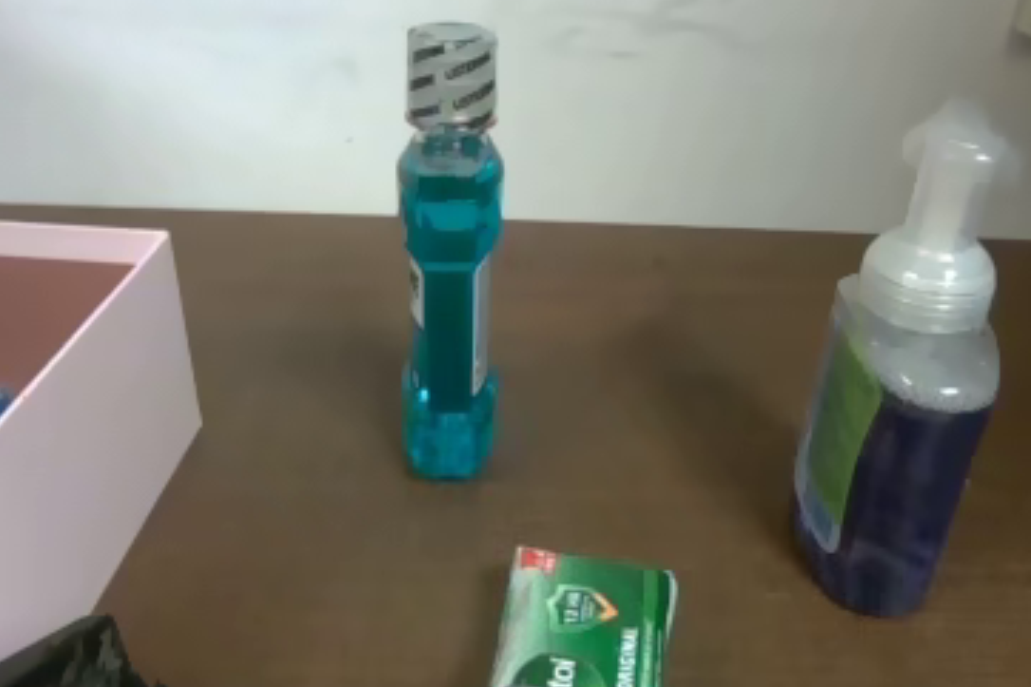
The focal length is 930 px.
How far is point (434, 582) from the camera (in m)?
0.34
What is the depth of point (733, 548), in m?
0.36
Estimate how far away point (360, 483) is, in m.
0.38
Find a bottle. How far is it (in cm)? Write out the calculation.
Position in the image: (909, 377)
Edge pixels: (829, 337), (997, 379)
Apparent size = √((997 - 829)² + (379 - 337)²) = 173 px
True size ≈ 5.5 cm
Distance from the camera = focal length × true size / apparent size = 930 × 5.5 / 173 = 29.6 cm
